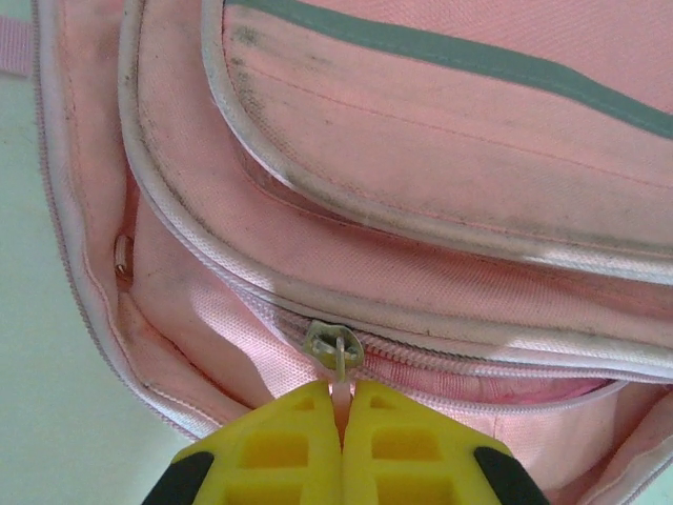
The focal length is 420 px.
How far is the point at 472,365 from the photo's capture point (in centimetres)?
9.5

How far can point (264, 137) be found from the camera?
92 mm

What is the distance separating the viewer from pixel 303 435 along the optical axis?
0.231ft

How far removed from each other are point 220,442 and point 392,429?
0.029 metres

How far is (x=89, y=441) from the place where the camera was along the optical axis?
6.63 inches

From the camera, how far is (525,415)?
114 millimetres

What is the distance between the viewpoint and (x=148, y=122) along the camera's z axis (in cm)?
9.7

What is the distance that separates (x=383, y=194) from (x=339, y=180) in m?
0.011

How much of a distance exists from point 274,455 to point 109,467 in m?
0.138

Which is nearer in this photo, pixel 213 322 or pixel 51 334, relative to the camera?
pixel 213 322

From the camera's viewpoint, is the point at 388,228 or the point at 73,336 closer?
the point at 388,228

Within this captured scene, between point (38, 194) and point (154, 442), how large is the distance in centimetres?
11.5

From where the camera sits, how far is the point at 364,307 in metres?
0.088

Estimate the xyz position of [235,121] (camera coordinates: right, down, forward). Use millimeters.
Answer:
(-23, -29, 92)

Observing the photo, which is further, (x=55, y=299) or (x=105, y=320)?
(x=55, y=299)

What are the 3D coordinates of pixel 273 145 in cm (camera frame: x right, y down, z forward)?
(-1.4, -2.4, 9.2)

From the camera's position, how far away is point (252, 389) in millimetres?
114

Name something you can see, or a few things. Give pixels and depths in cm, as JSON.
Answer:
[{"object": "zip", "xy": [494, 362], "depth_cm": 9.7}]
